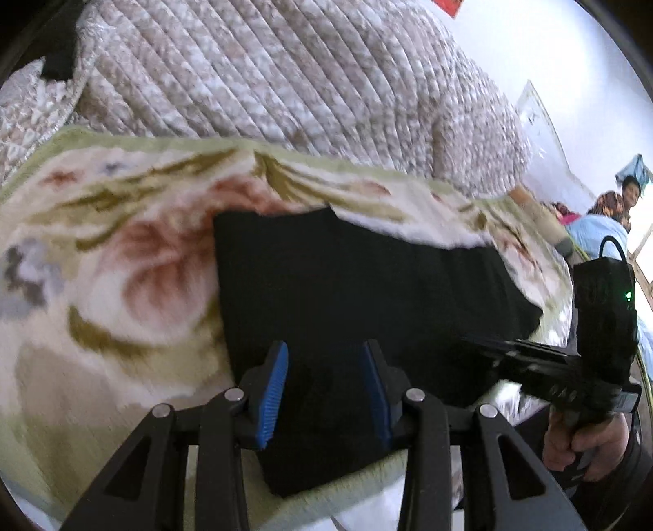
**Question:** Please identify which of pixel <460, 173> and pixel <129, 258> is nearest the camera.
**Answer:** Pixel <129, 258> is nearer.

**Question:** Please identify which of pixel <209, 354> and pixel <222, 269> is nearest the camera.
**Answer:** Pixel <209, 354> is nearer.

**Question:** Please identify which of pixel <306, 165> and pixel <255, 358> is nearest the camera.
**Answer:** Pixel <255, 358> is nearer.

